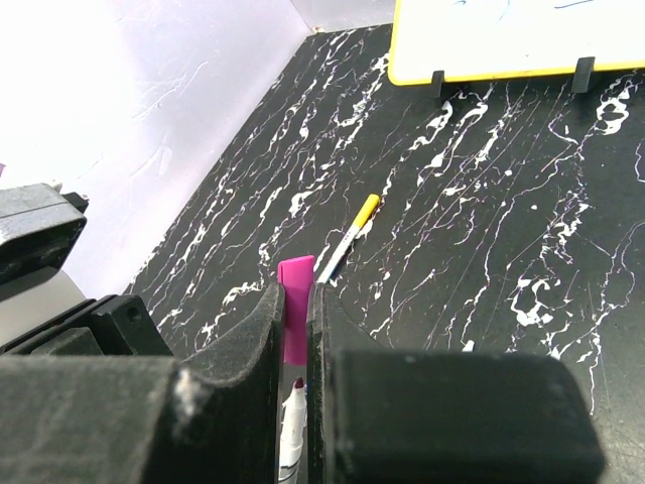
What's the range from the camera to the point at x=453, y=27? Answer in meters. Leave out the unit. 0.442
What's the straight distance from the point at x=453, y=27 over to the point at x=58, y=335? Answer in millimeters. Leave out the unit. 473
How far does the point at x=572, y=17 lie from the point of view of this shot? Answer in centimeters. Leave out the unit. 36.5
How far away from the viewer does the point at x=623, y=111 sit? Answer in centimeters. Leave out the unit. 34.8
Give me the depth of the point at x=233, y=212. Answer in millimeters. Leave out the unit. 600
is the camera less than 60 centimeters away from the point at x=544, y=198 Yep.
